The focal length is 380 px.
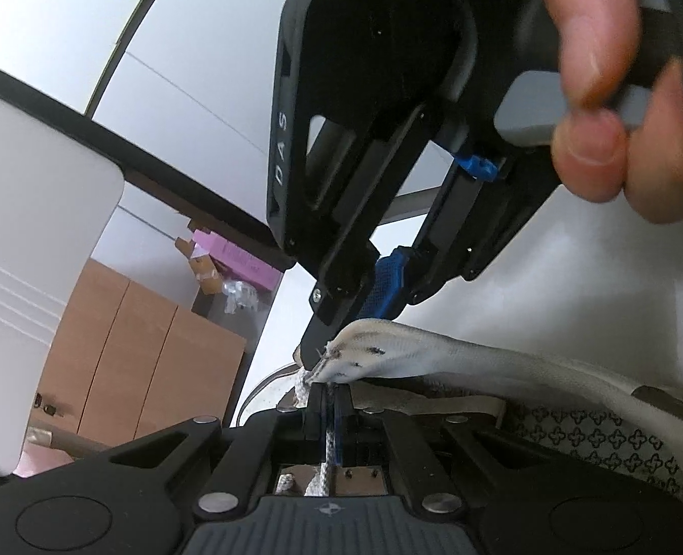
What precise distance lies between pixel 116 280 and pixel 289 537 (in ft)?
3.032

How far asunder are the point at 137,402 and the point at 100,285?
0.968ft

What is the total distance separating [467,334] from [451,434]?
0.431ft

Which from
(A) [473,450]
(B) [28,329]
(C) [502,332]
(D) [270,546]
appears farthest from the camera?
(B) [28,329]

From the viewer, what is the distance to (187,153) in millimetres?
877

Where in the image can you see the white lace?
[330, 442]

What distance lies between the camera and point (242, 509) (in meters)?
0.054

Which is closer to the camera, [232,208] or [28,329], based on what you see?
[28,329]

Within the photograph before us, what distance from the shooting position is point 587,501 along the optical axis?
0.049 m

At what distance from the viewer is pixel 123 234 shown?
1.223 m

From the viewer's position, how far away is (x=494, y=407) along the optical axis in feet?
0.455

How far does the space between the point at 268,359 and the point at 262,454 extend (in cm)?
26.2

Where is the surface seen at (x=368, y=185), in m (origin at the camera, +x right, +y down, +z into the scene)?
(0.008, -0.026, 0.107)

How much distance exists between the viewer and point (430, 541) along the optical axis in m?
0.047

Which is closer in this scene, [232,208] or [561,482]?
[561,482]

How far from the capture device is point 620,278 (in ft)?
0.510

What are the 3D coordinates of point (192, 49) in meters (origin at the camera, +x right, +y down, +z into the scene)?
(-0.270, -0.428, 0.574)

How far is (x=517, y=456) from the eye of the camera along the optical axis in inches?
2.87
